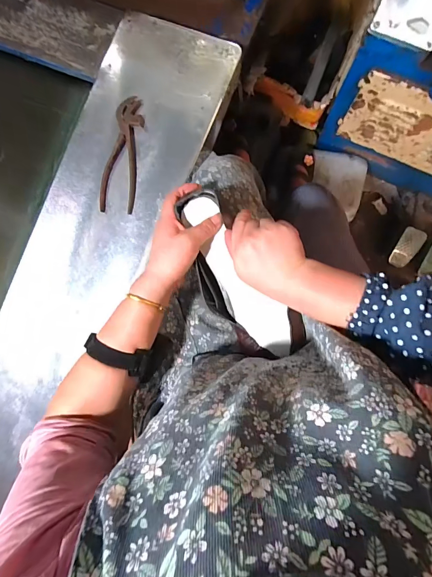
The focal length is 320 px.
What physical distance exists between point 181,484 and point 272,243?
10.13 inches

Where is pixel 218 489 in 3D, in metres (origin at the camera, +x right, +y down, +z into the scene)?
(0.002, 0.123, 0.197)

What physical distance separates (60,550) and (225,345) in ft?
1.043

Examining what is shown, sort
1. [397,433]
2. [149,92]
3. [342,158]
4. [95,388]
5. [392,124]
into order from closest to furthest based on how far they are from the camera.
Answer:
[397,433] → [95,388] → [149,92] → [392,124] → [342,158]

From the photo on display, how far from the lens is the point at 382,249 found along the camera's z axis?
4.092 feet

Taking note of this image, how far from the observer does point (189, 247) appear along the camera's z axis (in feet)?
1.305

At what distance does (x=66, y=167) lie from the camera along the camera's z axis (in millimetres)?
573

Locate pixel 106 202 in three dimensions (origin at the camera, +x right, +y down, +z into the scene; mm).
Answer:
(-194, -152, 572)

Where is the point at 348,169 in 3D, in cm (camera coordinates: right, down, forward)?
(44.0, -39.3, 106.9)

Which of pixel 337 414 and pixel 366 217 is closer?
pixel 337 414

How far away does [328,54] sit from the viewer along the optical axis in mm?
921

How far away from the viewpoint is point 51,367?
0.579 m

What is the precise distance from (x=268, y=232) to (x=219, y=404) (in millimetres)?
200

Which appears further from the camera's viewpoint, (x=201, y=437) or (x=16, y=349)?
(x=16, y=349)

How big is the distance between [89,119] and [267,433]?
585 millimetres

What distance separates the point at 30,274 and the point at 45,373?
0.586 ft

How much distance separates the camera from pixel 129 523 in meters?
0.209

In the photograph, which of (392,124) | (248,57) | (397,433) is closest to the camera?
(397,433)

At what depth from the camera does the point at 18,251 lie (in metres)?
0.611

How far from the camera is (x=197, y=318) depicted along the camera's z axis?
498 mm

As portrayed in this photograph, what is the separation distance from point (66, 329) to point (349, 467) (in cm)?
51.4

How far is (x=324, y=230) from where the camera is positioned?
0.600 metres

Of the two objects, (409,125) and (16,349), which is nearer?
(16,349)
